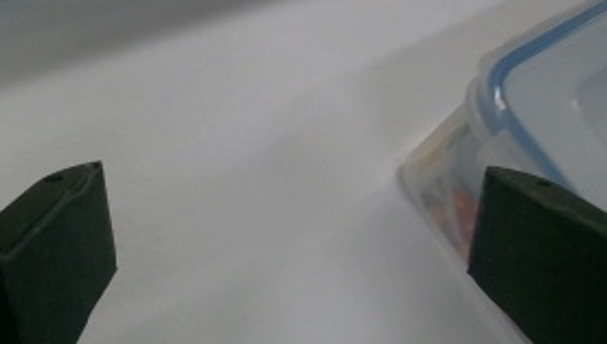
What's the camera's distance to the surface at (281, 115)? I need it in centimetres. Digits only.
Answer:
20.6
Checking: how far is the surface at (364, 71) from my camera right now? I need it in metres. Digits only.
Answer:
0.230
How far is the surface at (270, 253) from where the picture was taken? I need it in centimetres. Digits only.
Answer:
17.8
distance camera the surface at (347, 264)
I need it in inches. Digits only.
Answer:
7.3
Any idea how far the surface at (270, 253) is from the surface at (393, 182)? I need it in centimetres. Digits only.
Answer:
6.5
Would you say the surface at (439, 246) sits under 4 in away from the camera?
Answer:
no
